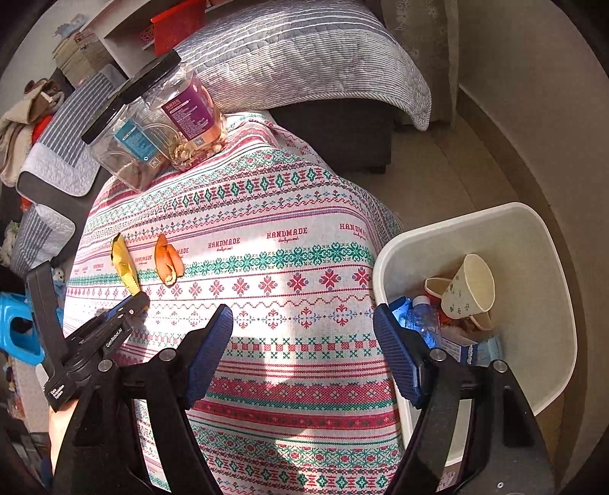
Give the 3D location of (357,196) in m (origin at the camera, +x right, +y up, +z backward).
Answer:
(0.058, 0.058, -0.251)

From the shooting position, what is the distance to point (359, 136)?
0.399 metres

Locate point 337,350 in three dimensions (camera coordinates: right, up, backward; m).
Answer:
(0.027, -0.082, -0.175)

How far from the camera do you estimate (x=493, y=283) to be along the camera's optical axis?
9.40 inches

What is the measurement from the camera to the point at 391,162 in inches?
20.75

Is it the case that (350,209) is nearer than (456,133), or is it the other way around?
(350,209)

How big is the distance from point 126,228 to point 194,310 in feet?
0.673

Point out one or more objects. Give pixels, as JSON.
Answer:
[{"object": "bin", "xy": [533, 236]}]

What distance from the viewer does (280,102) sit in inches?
12.18

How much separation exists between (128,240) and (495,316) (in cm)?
58.6

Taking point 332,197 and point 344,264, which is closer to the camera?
point 344,264

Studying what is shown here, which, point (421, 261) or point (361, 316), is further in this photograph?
point (421, 261)

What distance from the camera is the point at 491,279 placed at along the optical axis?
24.2 centimetres

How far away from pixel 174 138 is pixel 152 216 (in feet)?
0.366

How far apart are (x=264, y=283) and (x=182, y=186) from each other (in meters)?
0.191

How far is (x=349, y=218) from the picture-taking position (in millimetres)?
220

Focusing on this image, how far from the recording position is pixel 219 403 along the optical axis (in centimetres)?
18.0

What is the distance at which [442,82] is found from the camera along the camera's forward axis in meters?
0.367
